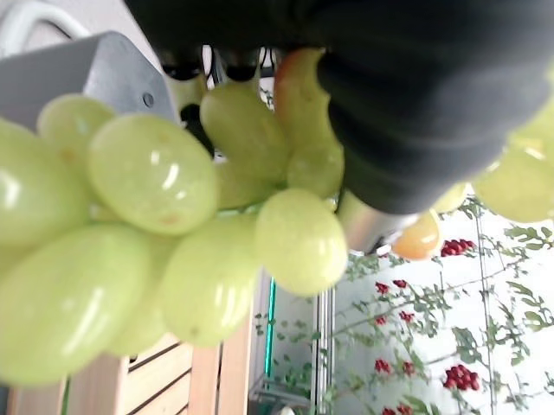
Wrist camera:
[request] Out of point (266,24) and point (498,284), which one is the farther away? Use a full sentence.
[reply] Ranking point (266,24) and point (498,284) by depth, the farther comes out as point (498,284).
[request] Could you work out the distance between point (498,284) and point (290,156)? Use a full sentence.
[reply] The real-world distance between point (498,284) and point (290,156) is approximately 36.4 inches.
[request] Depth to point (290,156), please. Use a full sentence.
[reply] From where the picture was taken, point (290,156) is about 3.9 inches away.
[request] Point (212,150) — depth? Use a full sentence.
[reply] In this image, the depth of point (212,150) is roughly 5.1 inches.
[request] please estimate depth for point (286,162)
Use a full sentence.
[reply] The camera is separated from point (286,162) by 3.9 inches.
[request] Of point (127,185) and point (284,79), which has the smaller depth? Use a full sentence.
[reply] Of point (127,185) and point (284,79), the camera is closer to point (127,185).
